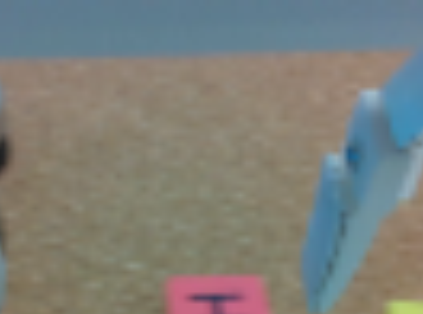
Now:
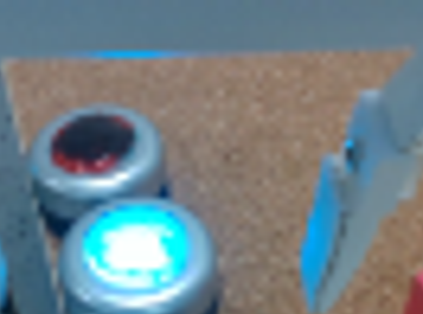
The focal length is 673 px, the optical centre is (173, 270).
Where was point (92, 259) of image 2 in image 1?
out of view
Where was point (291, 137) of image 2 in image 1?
[157, 146]
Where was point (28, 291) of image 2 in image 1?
hidden
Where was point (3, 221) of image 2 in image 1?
out of view
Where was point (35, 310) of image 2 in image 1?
hidden
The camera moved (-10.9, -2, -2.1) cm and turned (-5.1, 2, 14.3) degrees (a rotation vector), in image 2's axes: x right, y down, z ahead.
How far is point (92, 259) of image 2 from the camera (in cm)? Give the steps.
In image 1: out of view, so can't triangulate
Depth by eye ≈ 27.6 cm
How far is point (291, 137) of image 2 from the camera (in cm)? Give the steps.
In image 1: (157, 146)
Lens distortion: small
Corrected for the turn = (157, 146) rotated by (5.1, -2, -14.3) degrees = (95, 94)
Parallax in x = 95 - 291 = -196 px
Pixels from centre = 95 - 173 = -78 px
Depth = (focal length · move right - pixels from centre · move ahead) / parallax = (673 · (-10.9) - (-78) · (-2.1)) / (-196) = (-7335.7 - 163.8) / (-196) = -7499.5 / (-196) = 38.3 cm
